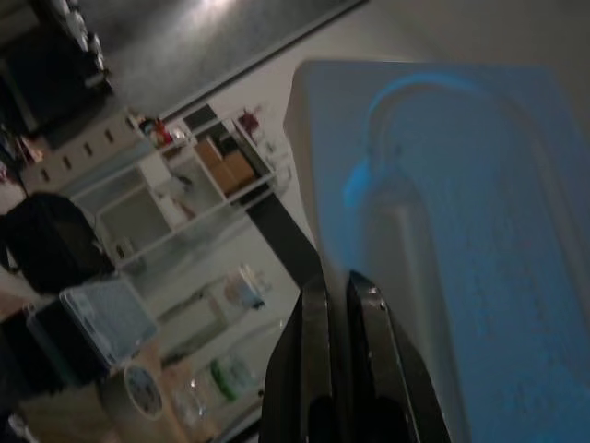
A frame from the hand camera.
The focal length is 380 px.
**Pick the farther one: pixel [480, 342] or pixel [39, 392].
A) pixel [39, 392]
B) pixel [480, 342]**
A

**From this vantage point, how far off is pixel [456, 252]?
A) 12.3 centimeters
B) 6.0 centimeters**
A

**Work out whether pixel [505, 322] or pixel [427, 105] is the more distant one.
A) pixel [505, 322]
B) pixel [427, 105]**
B

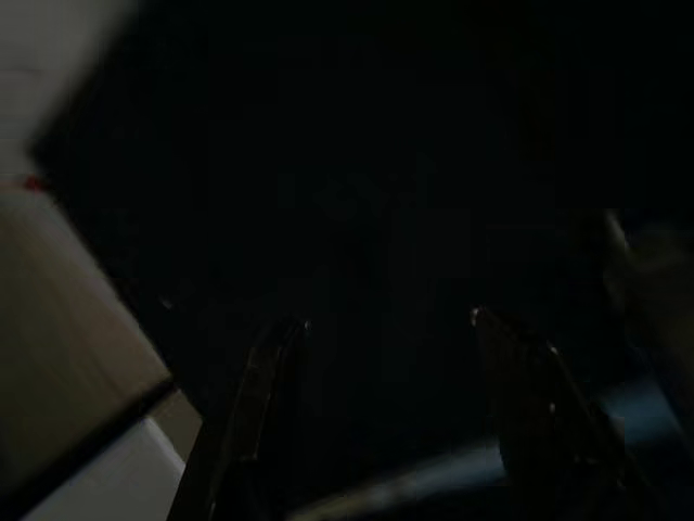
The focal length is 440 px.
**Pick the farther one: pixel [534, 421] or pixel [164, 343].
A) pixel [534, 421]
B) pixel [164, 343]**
B

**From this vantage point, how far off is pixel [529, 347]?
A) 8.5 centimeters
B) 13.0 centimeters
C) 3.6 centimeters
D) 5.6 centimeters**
A

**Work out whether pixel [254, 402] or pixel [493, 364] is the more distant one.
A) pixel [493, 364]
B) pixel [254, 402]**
A

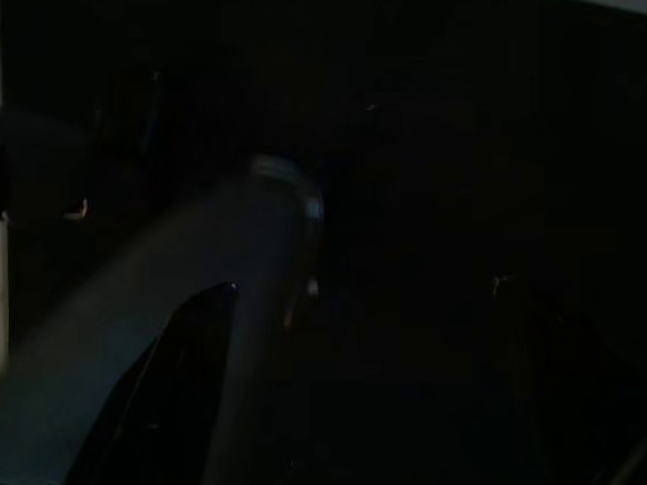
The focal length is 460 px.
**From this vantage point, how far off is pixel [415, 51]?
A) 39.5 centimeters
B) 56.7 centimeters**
B

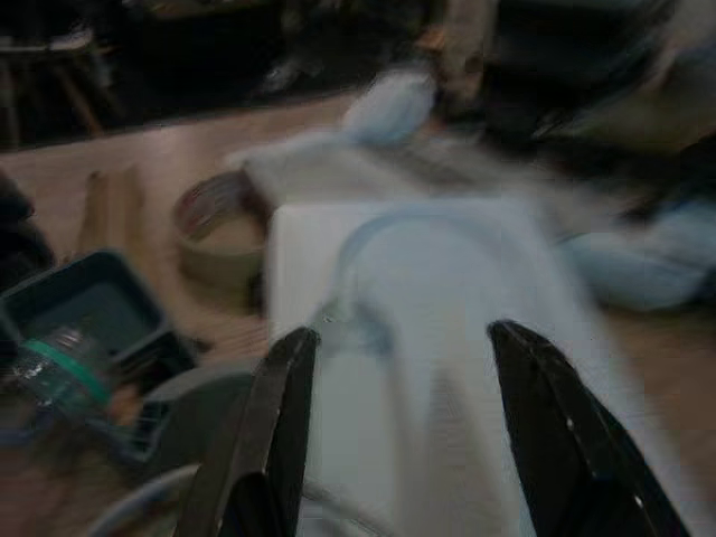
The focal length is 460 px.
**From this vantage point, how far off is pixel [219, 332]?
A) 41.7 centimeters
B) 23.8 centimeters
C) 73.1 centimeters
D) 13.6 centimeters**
B

